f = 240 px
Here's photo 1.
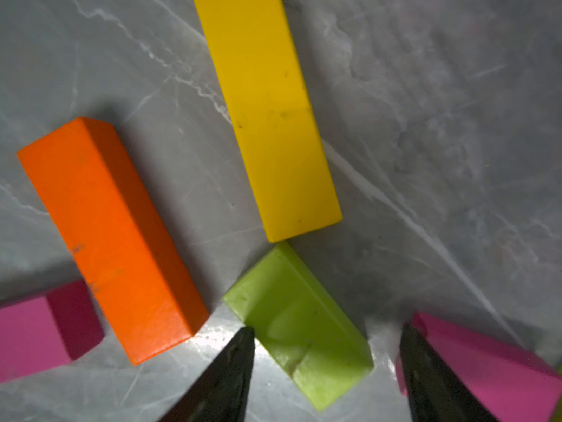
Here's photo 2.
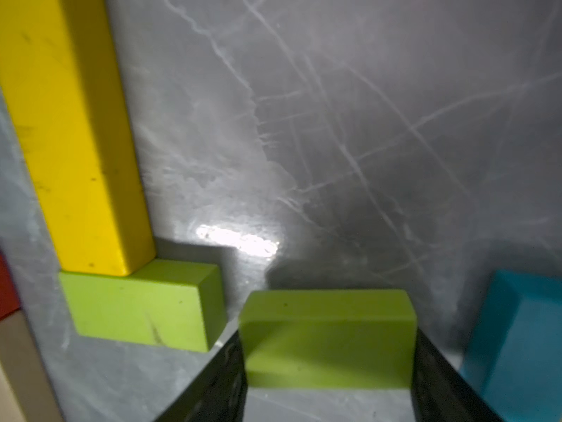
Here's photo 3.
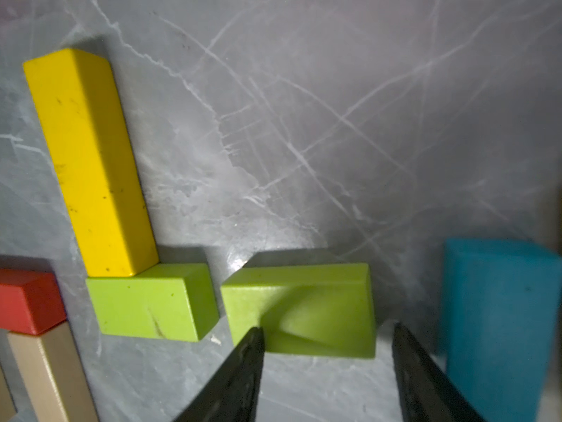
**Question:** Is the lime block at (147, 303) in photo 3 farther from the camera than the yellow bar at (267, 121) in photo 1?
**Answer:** yes

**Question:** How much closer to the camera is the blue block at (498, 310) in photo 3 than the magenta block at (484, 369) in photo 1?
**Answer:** 2.3 cm

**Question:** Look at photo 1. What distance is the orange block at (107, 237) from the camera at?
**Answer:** roughly 9.4 cm

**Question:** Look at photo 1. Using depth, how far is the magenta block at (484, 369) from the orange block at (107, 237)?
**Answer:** roughly 16.1 cm

